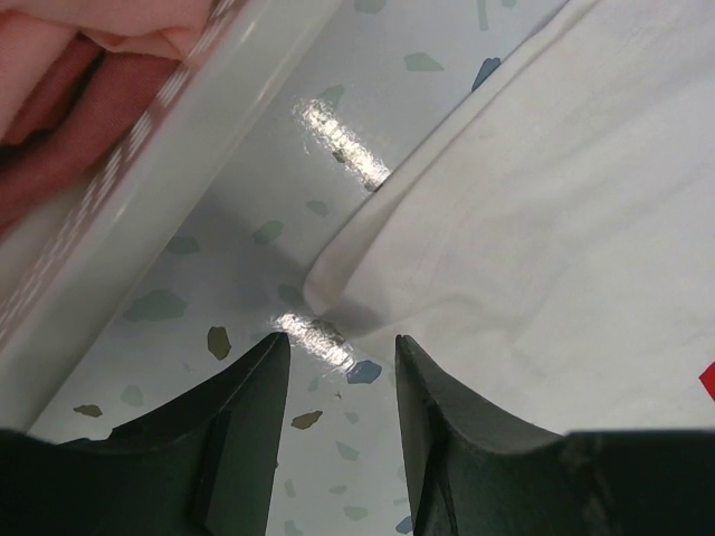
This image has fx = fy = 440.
the point at x=184, y=255 distance from viewpoint (cm)	15
Euclidean the point at x=192, y=405–the point at x=70, y=184 (cm)	7
depth at the point at x=70, y=184 (cm)	11
